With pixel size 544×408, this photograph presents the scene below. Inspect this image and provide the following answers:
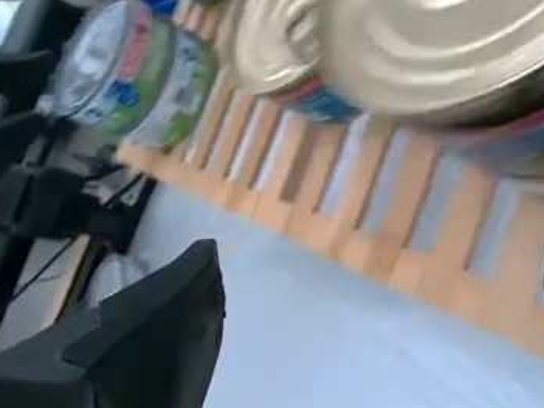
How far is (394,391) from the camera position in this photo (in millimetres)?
360

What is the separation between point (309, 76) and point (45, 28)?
757 millimetres

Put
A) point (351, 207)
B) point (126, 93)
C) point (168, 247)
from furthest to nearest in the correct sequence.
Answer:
point (168, 247)
point (126, 93)
point (351, 207)

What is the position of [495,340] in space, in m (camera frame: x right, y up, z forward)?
(0.146, -0.090, 0.312)

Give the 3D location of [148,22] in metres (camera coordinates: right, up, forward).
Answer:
(-0.072, 0.107, 0.300)

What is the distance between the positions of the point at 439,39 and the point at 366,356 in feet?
1.07

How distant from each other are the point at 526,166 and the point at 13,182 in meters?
0.64

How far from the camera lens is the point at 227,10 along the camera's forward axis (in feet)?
1.14

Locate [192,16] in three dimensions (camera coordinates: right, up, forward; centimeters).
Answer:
(-5.9, 14.2, 38.0)

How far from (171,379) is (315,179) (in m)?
0.16

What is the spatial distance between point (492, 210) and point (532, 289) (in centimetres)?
2.9

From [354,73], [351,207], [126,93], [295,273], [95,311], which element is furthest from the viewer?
[295,273]

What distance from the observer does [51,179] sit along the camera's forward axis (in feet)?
2.13

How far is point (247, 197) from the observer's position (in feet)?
0.89

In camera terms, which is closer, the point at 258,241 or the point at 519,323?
the point at 519,323

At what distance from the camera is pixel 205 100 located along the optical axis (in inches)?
13.00

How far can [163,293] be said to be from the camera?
0.08m

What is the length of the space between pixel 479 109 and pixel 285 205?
155 millimetres

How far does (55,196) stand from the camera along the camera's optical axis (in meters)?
0.65

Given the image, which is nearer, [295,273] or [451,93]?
[451,93]

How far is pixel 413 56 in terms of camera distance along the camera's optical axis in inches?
4.13

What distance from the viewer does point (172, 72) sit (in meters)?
0.31
